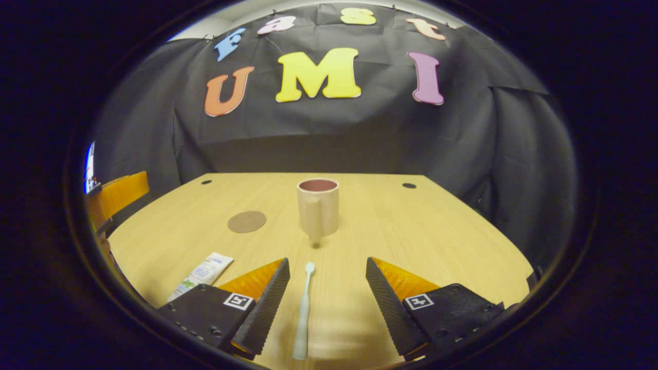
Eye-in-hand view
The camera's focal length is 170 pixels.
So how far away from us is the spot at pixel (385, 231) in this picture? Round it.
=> Relative to the camera, the spot at pixel (385, 231) sits at a depth of 31 cm.
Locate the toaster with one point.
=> I don't see any toaster in this image.
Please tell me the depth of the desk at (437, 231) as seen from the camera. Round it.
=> The z-distance from the camera to the desk at (437, 231) is 29 cm.
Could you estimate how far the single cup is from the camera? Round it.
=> The camera is separated from the single cup by 26 cm.
